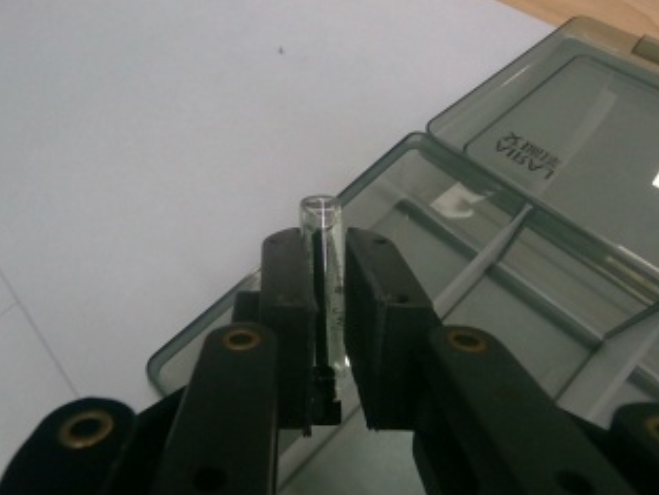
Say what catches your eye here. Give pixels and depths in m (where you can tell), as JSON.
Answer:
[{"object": "small clear glass tube", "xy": [321, 241]}, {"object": "smoky plastic compartment box", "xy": [575, 300], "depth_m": 0.186}]

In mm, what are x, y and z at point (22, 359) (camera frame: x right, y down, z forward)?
(-127, 46, 177)

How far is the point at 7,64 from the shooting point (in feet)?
0.86

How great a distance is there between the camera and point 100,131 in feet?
0.77

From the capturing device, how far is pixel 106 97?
0.25m

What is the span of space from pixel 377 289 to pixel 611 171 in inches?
7.21

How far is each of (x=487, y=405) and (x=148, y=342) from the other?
0.505ft

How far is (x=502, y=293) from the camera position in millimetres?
187

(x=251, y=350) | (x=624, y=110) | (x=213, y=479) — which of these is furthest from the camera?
(x=624, y=110)

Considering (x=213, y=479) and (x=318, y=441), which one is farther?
(x=318, y=441)

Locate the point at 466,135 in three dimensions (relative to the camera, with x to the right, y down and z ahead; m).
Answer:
(0.061, -0.051, 0.215)

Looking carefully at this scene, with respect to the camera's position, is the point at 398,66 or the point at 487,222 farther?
the point at 398,66

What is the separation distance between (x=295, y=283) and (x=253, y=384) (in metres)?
0.03

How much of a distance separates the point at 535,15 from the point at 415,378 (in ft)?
0.87

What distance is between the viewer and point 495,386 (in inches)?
2.50

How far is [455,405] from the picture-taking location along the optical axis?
6.2 cm

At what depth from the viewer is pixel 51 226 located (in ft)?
0.68

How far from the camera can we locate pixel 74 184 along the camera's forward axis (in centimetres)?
21.9
